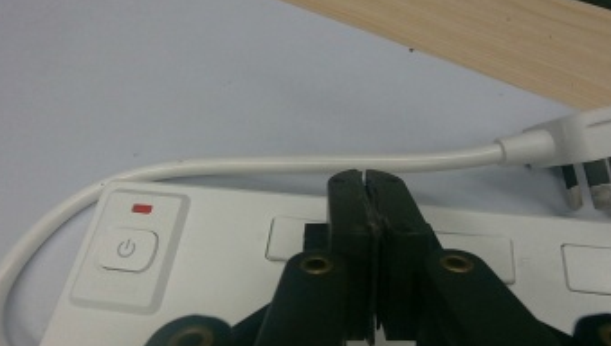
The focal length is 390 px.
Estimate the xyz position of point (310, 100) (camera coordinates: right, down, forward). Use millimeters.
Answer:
(3, -33, 179)

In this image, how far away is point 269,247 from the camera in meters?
0.12

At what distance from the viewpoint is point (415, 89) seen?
17.6cm

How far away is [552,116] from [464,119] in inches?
1.47

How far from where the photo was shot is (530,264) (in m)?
0.11

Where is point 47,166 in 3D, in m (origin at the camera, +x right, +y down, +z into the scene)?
(-0.112, -0.003, 0.177)

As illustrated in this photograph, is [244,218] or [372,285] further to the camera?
[244,218]

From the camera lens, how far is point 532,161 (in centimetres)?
13.4

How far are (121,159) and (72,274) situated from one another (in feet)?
0.20

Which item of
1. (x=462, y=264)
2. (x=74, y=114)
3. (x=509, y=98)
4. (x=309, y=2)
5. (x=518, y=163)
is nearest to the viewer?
(x=462, y=264)

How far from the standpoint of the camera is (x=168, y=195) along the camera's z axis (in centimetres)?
13.3

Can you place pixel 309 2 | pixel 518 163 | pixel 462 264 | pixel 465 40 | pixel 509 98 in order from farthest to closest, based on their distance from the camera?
pixel 309 2 > pixel 465 40 > pixel 509 98 > pixel 518 163 > pixel 462 264

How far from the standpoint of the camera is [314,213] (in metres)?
0.12

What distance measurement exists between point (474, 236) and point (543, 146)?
44mm

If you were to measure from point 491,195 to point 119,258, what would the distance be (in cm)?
13.4

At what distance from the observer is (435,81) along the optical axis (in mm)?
177

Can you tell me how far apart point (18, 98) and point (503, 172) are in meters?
0.23

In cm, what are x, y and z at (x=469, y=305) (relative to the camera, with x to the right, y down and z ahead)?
(2.5, 2.1, 5.9)

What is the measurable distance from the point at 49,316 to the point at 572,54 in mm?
269

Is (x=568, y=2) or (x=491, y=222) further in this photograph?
(x=568, y=2)

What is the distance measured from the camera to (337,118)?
0.17 meters

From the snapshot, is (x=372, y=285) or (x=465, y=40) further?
(x=465, y=40)

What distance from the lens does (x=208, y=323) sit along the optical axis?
0.06 meters
